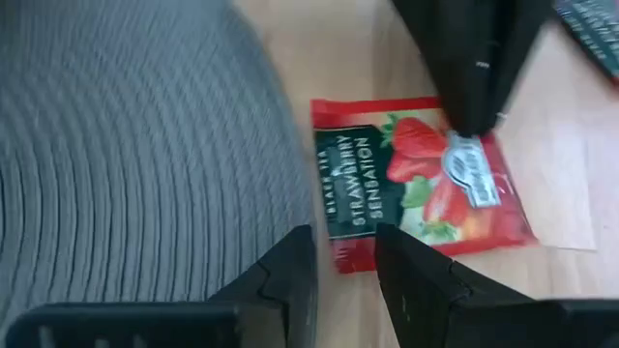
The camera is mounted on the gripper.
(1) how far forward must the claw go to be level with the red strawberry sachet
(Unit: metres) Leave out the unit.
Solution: 0.021
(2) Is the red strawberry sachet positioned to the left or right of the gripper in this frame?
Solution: right
